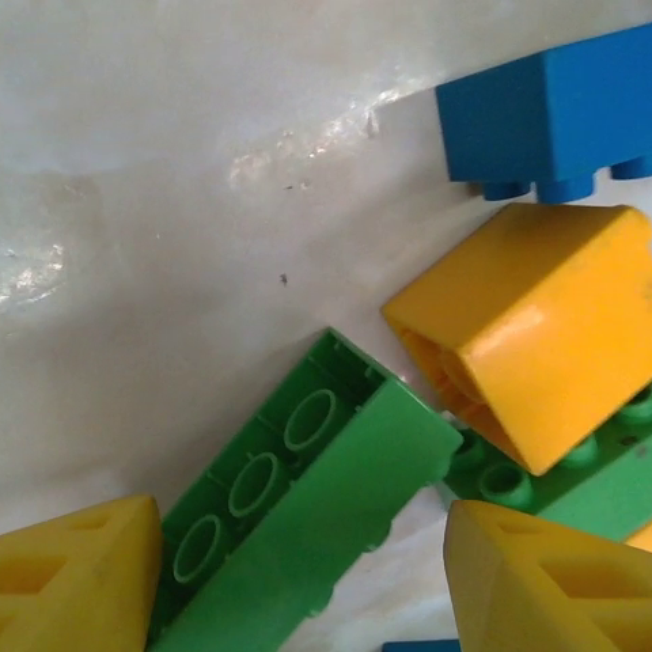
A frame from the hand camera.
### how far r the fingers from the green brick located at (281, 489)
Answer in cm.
~1.2 centimetres

